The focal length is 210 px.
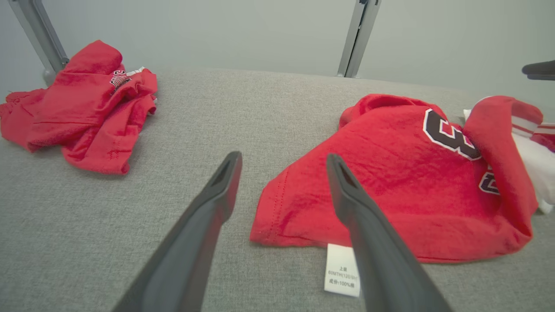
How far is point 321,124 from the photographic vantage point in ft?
0.913

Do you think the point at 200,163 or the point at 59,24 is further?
the point at 59,24

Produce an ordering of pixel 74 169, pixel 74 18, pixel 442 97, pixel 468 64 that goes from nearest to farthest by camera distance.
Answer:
pixel 74 169
pixel 442 97
pixel 74 18
pixel 468 64

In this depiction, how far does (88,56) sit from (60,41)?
67.4cm

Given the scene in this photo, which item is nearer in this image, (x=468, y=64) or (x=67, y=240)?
(x=67, y=240)

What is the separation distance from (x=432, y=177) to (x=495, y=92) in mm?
994

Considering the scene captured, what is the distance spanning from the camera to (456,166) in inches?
8.33

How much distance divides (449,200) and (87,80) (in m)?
0.426

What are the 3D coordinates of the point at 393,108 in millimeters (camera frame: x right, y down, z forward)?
(126, -45, 229)

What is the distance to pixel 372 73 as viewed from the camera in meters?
0.778

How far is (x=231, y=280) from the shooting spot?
14.6 cm

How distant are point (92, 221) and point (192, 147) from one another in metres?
0.105

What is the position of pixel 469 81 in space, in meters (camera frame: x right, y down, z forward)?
(0.752, -0.263, 0.796)

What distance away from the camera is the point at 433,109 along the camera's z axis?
0.224m

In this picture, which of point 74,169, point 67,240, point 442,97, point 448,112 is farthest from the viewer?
point 442,97

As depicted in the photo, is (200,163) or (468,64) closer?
(200,163)

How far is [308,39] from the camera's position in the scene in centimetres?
70.1

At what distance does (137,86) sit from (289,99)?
0.670 ft

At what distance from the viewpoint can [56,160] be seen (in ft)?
0.673

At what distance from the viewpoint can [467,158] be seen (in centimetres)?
21.4

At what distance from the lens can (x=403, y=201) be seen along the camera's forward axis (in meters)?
0.192

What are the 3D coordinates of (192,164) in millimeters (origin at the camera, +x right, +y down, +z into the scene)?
(-86, 15, 213)

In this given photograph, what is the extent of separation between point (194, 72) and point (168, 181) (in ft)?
0.837
